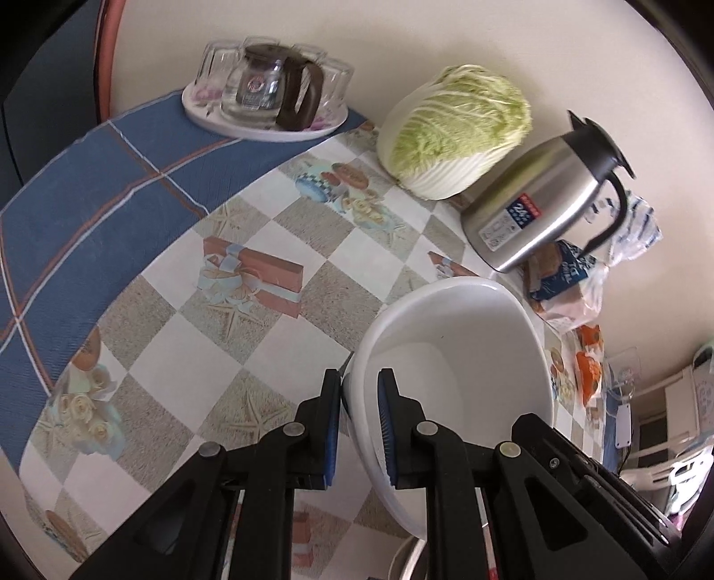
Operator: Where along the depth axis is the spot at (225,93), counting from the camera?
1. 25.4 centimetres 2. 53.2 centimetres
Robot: 1
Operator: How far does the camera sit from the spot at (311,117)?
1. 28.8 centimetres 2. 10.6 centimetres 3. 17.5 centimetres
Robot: 1
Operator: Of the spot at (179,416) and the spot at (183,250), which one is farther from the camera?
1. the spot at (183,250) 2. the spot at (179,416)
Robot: 1
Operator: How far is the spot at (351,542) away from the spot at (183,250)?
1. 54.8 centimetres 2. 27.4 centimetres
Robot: 2
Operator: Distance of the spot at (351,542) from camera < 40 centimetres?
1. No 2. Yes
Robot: 2
